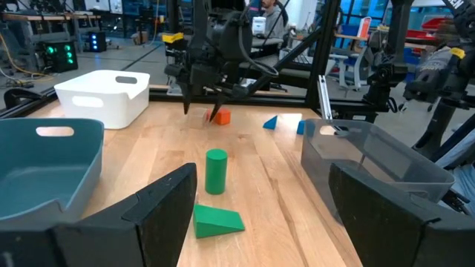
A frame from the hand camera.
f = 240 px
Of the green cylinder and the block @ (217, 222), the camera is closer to the block.
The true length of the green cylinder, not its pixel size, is 6.4 centimetres.
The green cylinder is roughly 2.8 centimetres across.
